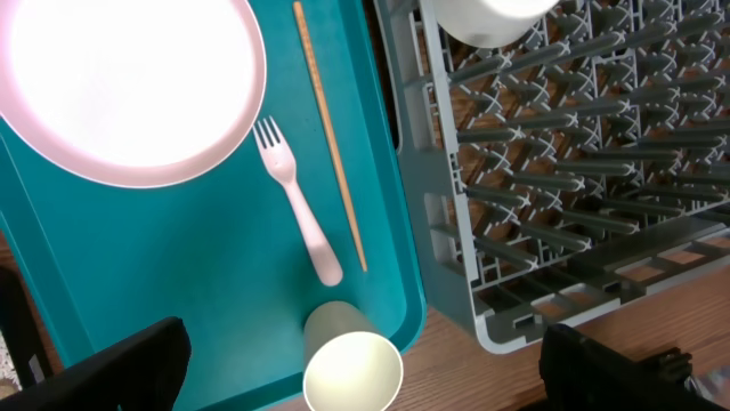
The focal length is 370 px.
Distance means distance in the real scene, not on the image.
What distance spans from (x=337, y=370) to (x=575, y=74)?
0.350 metres

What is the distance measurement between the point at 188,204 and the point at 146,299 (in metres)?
0.087

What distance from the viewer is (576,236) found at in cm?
31.7

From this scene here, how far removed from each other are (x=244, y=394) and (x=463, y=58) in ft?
1.215

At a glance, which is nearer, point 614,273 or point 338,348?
point 338,348

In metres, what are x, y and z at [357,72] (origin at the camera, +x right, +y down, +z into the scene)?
(-0.007, -0.116, 0.322)

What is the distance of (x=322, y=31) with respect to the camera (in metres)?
0.312

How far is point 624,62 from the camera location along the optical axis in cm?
37.2

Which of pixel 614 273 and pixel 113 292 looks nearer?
pixel 113 292

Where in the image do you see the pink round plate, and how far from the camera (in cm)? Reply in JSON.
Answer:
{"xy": [126, 93], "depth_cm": 27.7}

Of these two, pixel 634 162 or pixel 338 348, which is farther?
pixel 634 162

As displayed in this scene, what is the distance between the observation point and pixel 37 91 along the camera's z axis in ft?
0.865

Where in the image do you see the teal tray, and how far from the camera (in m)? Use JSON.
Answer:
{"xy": [171, 263], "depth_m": 0.307}

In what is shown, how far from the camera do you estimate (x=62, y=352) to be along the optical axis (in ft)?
0.935

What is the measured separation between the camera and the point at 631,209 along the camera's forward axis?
1.268 feet

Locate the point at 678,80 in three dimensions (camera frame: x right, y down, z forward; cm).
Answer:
(33.8, -13.6, 39.6)

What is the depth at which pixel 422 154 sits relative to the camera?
11.40 inches

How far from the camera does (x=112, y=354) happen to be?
0.232 feet

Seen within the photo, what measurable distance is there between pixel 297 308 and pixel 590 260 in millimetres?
298
